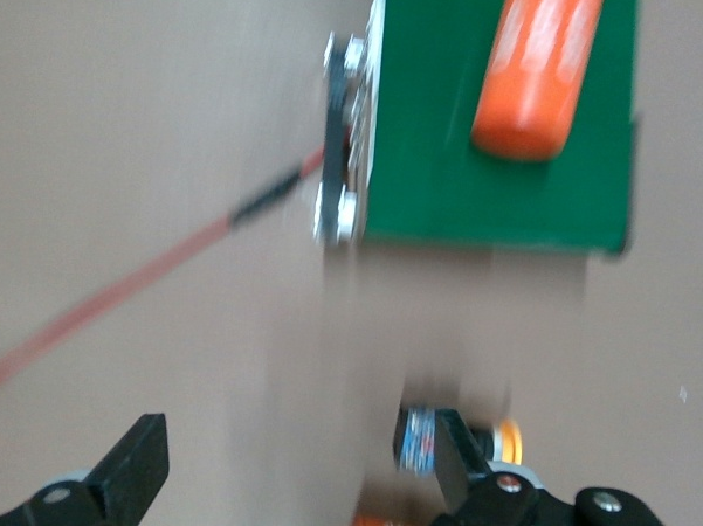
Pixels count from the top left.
In the left-right direction, the orange cylinder @ x=532, y=84 is displaced from the claw by 108 mm right.
Moving straight along its axis, the tool tip reaches the level of the orange cylinder @ x=532, y=84 after 69 mm.
To point right at the orange cylinder @ x=532, y=84, the image-frame shift for the gripper is up.
